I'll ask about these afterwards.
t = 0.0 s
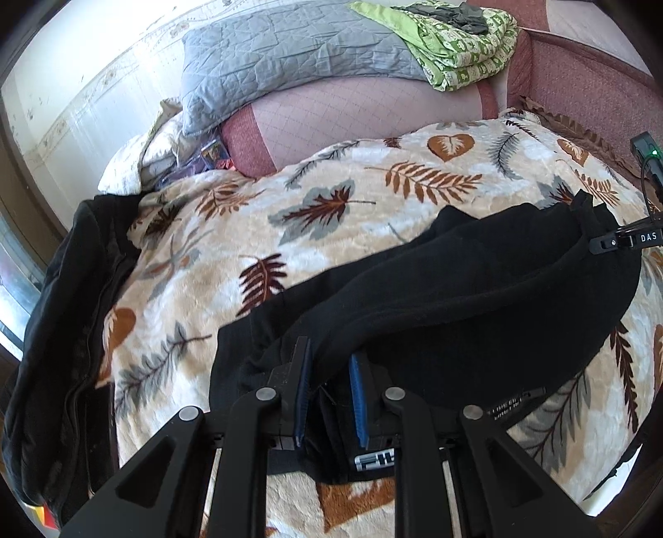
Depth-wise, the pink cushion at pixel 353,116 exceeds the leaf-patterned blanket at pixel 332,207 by 147 mm.
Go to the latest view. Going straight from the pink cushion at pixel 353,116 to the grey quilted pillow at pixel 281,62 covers 213 mm.
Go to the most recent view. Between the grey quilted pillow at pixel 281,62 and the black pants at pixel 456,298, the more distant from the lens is the grey quilted pillow.
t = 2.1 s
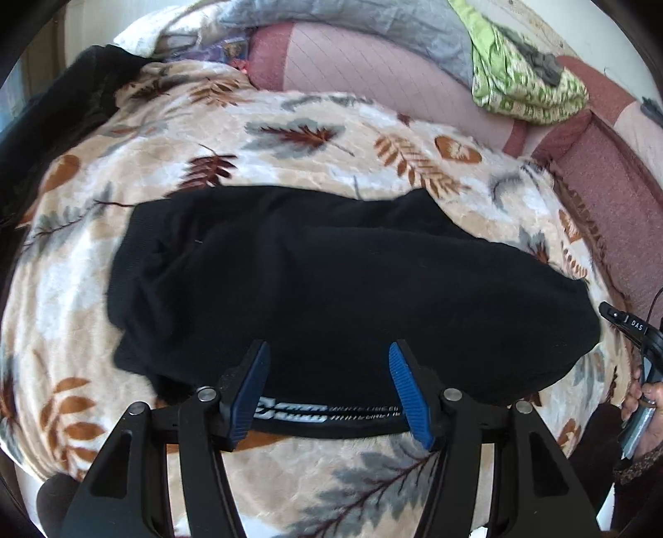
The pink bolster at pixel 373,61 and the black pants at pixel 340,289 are 538 mm apart.
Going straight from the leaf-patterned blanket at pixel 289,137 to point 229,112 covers 136 mm.
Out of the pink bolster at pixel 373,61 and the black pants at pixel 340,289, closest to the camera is the black pants.
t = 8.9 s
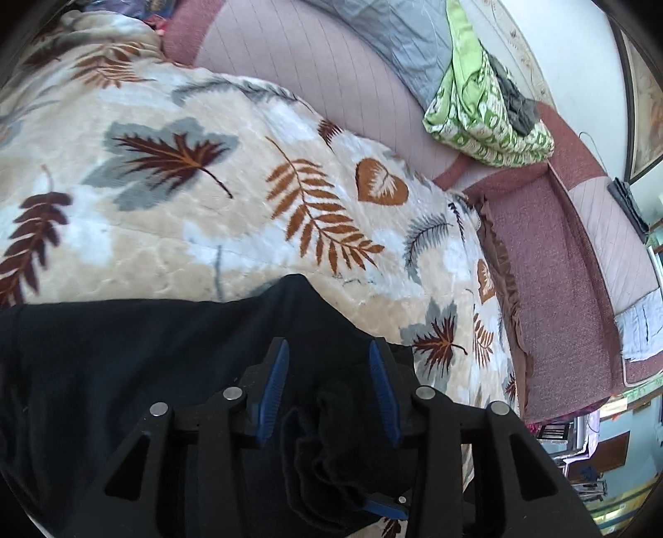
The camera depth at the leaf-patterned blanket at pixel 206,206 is 195 mm.
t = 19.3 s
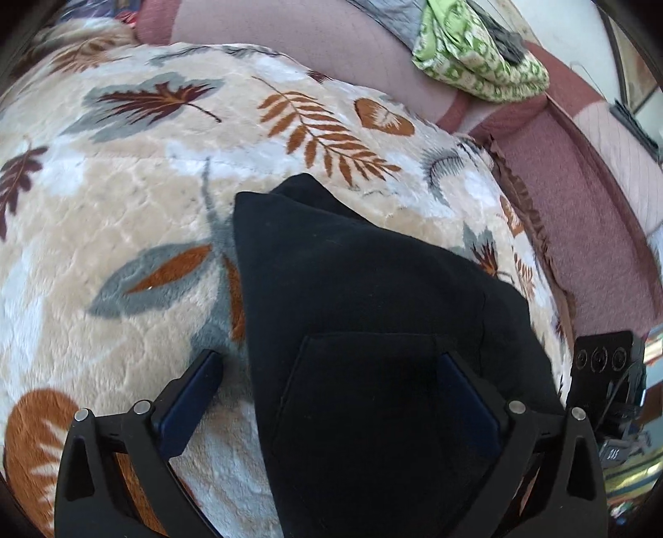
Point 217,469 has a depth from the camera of 79 mm.
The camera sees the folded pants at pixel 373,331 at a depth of 111 mm.
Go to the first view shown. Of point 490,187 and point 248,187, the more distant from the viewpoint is point 248,187.
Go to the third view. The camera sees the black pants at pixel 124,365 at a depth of 102 mm.
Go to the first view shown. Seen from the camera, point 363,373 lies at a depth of 92 mm.
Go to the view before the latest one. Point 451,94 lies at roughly 357 mm from the camera.
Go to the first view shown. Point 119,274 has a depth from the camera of 351 mm.
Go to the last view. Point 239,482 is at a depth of 80 mm.
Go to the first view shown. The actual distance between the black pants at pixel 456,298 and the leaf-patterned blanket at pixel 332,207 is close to 261 mm.
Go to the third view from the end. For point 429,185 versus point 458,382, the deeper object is point 429,185.
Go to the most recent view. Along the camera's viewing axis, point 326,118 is 236 mm out.
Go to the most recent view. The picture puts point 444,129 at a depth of 540 mm.
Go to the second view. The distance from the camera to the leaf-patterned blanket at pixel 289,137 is 308 mm.
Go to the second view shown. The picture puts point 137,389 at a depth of 119 mm.
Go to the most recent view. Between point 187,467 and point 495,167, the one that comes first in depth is point 187,467.
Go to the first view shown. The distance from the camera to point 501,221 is 176 mm.
